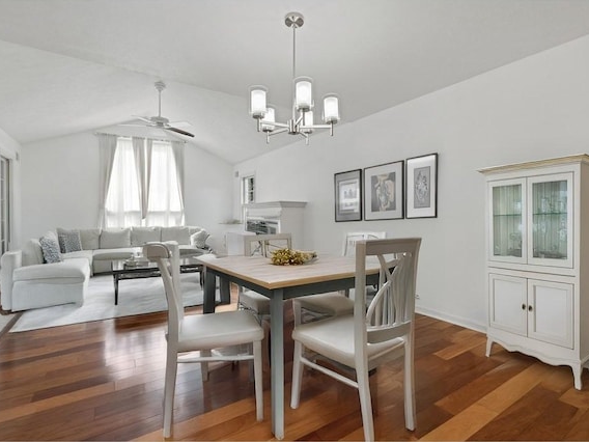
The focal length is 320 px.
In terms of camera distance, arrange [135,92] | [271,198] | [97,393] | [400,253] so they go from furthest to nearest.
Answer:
[271,198] → [135,92] → [97,393] → [400,253]

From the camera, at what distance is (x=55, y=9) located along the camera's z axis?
2.21 metres

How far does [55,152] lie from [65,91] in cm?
263

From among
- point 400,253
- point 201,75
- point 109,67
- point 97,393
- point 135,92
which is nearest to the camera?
point 400,253

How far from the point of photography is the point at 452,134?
10.1ft

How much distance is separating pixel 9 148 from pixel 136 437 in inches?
232

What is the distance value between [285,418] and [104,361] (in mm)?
1515

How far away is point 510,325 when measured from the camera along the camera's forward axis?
2.28 metres

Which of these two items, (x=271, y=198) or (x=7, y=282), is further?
(x=271, y=198)

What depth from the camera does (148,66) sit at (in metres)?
2.98

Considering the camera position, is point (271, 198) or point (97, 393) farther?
point (271, 198)

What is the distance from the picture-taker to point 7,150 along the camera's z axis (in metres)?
5.21

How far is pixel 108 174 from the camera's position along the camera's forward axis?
22.2 feet

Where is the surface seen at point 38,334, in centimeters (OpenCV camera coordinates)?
(-229, 102, 292)

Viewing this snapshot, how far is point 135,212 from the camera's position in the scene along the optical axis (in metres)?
7.04

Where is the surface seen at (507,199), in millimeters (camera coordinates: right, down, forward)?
(1638, -163, 2380)

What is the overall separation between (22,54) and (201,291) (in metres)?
3.24

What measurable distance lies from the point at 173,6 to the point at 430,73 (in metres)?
2.18

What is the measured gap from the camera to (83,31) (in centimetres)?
244

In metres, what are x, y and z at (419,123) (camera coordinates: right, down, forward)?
(1.35, -1.04, 3.37)

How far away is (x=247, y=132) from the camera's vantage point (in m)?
5.92

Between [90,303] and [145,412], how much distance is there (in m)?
2.72

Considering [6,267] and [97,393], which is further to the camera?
[6,267]
